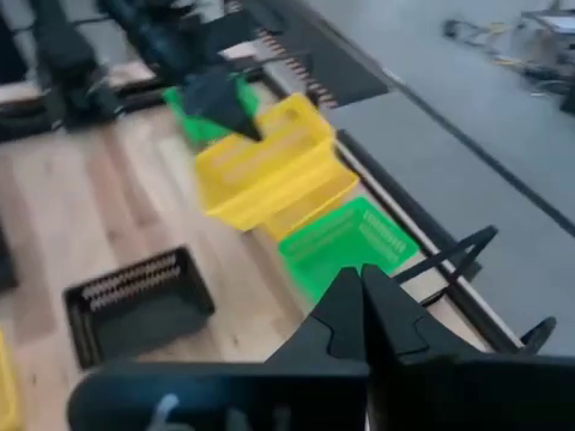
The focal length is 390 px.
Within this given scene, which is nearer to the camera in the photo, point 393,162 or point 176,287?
point 176,287

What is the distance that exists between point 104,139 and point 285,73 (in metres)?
0.402

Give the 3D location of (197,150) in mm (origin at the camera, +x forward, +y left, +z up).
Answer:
(735, 166, 121)

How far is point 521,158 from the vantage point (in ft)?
6.846

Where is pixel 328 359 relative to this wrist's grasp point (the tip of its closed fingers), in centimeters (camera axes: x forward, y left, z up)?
(-5.0, 1.3, -0.3)

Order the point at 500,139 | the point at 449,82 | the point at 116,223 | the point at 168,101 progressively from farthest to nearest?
the point at 449,82 > the point at 500,139 > the point at 168,101 > the point at 116,223

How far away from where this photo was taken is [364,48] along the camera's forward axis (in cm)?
277.9

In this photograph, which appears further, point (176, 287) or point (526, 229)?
point (526, 229)

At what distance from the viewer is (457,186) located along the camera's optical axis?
1.914 m

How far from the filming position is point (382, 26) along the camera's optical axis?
303.6 cm

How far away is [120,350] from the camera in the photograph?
0.495 m

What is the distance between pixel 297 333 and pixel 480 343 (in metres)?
0.541

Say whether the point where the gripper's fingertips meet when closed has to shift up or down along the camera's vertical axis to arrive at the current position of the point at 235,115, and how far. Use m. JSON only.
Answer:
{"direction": "up", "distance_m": 0.128}

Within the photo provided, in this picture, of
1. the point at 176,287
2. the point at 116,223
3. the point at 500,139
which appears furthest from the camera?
the point at 500,139

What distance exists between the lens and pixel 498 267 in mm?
1611

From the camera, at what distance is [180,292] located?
0.548 meters

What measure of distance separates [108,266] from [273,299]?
24.1 cm

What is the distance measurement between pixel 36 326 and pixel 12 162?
327mm

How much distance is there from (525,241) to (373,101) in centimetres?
118.3

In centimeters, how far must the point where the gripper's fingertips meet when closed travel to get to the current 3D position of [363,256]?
45.5

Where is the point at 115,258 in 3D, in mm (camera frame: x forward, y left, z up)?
(580, 247, -61)

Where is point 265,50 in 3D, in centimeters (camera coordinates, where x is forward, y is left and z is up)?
(92.4, 5.1, 38.9)

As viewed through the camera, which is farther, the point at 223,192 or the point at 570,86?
the point at 570,86

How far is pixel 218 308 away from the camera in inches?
21.16

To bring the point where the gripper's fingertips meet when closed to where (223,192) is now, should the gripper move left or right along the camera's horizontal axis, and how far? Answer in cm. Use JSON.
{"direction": "left", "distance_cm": 9.7}

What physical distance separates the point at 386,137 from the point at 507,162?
0.683 m

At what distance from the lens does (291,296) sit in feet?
1.808
